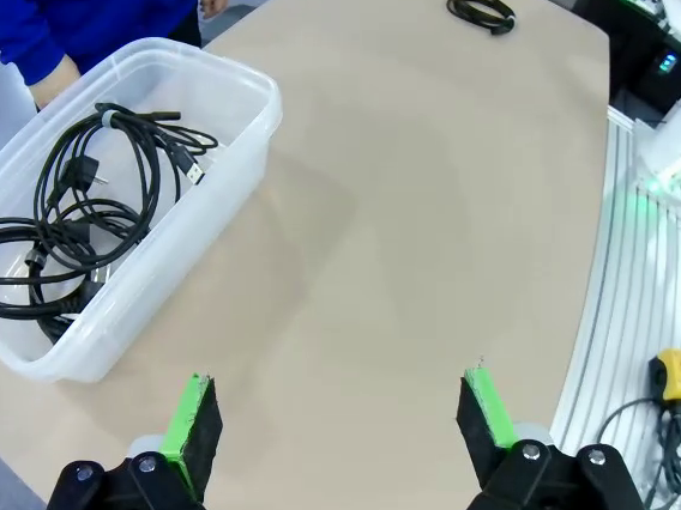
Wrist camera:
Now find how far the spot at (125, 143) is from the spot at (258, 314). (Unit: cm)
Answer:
around 25.9 centimetres
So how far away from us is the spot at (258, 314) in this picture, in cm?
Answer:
around 39.4 centimetres
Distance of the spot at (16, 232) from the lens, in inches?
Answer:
around 12.7 inches
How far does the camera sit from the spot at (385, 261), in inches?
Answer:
around 17.1 inches
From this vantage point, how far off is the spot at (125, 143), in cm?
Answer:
around 45.0 centimetres
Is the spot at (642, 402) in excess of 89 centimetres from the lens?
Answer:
no
